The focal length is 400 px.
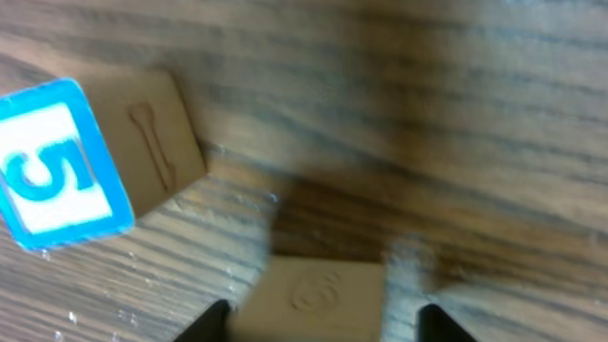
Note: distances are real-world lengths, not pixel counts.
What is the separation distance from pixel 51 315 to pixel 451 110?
0.141 metres

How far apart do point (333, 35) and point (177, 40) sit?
0.038 m

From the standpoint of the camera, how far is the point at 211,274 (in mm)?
119

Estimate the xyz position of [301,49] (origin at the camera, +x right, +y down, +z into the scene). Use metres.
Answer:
(0.000, -0.028, 0.094)

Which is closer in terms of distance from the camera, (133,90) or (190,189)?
(133,90)

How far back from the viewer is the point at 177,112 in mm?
101

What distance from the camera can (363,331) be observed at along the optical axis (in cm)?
7.8

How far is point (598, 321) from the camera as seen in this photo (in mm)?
95

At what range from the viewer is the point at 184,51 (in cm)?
10.1

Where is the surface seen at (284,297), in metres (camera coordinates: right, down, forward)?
(-0.004, 0.027, 0.087)

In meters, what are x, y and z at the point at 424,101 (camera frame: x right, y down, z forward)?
(0.028, -0.016, 0.090)

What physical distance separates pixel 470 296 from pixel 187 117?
8.6cm

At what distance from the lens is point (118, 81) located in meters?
0.085

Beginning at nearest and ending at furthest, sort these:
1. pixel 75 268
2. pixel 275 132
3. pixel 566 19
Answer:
pixel 566 19
pixel 275 132
pixel 75 268

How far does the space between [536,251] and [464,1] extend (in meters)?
0.061

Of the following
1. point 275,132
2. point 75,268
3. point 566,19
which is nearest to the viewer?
point 566,19

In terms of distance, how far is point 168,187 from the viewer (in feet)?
0.300

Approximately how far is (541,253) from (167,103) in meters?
0.097

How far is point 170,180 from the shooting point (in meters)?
0.093

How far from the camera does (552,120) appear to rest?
0.085m

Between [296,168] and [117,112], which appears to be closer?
[117,112]

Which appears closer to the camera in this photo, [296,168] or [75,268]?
[296,168]

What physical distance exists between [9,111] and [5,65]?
0.146ft
